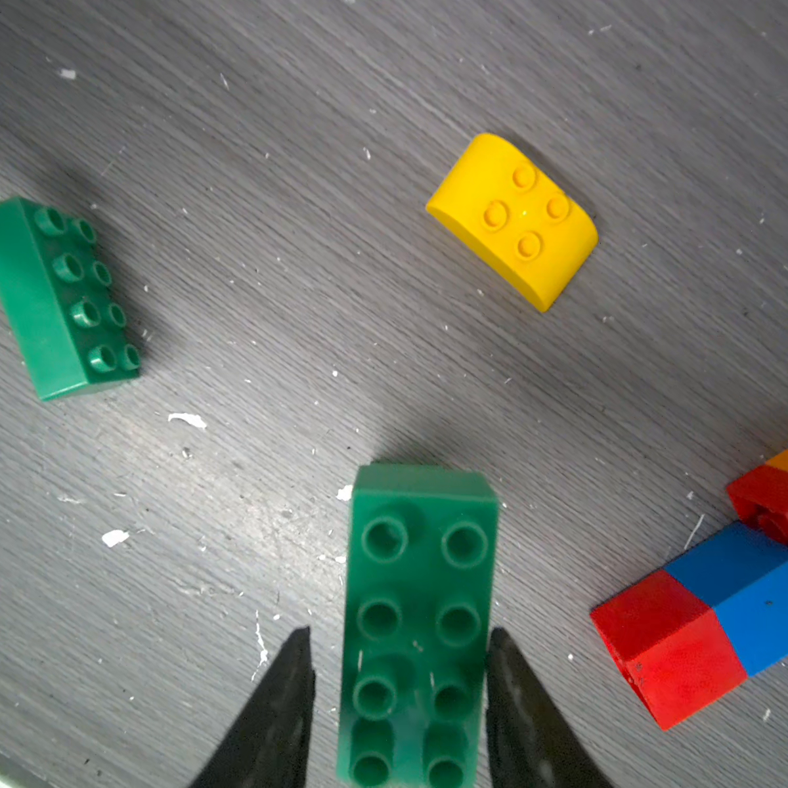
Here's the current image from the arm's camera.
**Please tell me the depth of the yellow dome brick at 511,220 as seen from the camera. Report lengths in centimeters.**
16.0

**Please tell me the depth of the dark green studded brick at 419,600 as seen from the camera. Report lengths in centimeters.**
8.8

